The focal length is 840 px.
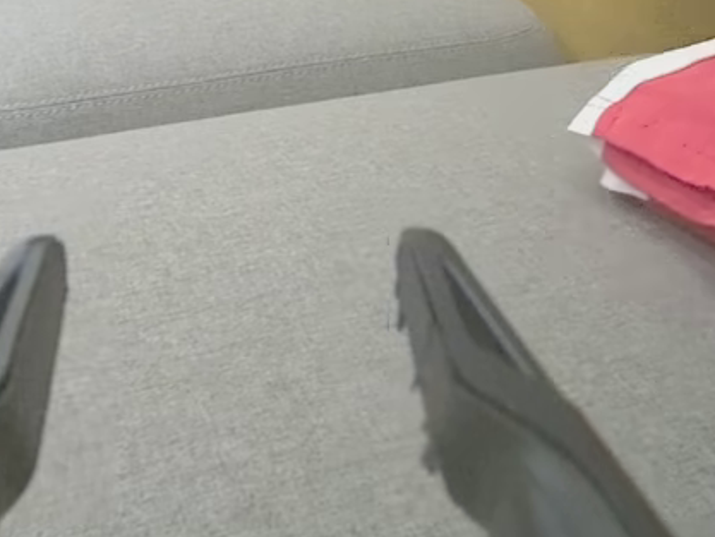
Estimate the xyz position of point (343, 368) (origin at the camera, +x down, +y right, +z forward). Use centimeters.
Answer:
(3.2, -0.5, 27.9)

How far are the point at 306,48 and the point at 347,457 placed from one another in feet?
1.476

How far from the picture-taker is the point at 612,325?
0.303m

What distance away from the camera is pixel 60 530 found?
8.82 inches

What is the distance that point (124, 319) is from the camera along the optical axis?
0.964 ft

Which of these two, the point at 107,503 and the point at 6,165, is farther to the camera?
the point at 6,165

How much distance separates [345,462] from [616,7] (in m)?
0.598

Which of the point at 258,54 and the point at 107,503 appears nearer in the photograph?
the point at 107,503

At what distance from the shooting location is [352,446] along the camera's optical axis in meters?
0.254

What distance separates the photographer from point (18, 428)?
3.11 inches

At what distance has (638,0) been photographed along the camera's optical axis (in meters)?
0.713

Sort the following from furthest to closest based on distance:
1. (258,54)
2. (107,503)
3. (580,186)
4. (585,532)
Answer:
(258,54)
(580,186)
(107,503)
(585,532)

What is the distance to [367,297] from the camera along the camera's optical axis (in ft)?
1.012

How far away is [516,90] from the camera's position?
0.486 meters

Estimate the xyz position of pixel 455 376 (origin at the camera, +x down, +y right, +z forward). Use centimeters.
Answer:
(1.0, 0.9, 8.6)

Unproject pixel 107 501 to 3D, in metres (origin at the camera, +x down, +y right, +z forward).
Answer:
(0.065, -0.070, 0.233)

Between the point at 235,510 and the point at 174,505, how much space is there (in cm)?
1.7

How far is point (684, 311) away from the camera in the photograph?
1.022ft

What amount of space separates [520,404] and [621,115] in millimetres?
285

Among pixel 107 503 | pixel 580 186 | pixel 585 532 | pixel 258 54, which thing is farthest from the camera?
pixel 258 54

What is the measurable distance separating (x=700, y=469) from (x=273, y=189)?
198mm

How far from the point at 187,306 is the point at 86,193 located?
0.106 meters
